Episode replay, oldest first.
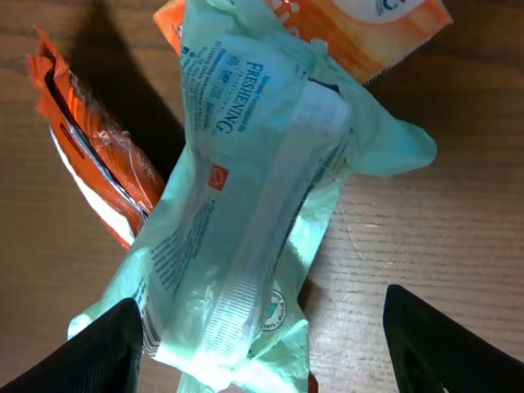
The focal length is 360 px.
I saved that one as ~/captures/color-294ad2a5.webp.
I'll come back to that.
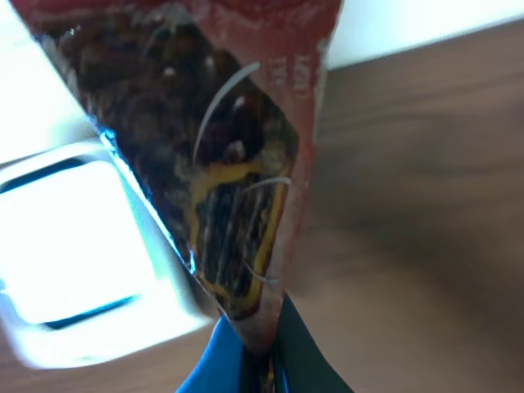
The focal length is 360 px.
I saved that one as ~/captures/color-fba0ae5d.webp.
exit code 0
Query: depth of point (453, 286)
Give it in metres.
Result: ~0.237 meters.
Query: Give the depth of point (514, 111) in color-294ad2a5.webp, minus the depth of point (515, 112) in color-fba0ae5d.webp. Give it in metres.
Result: -0.143 meters.
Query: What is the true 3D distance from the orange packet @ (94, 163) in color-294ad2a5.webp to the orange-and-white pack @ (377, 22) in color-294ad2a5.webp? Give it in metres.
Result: ~0.104 meters.
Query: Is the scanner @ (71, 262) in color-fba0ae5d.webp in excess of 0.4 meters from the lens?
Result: No.
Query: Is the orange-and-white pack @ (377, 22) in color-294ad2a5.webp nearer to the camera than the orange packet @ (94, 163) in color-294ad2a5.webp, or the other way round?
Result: The orange-and-white pack.
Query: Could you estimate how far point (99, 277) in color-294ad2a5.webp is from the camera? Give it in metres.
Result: ~0.178 meters.
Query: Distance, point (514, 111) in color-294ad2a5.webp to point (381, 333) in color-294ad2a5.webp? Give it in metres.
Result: ~0.101 meters.
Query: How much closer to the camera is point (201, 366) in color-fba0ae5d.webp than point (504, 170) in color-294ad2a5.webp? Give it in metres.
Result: 0.069 meters.
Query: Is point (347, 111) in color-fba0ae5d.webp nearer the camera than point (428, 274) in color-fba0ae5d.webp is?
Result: No.
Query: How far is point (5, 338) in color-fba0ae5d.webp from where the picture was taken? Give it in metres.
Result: ~0.247 meters.
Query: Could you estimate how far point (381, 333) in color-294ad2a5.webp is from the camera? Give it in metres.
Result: ~0.155 meters.
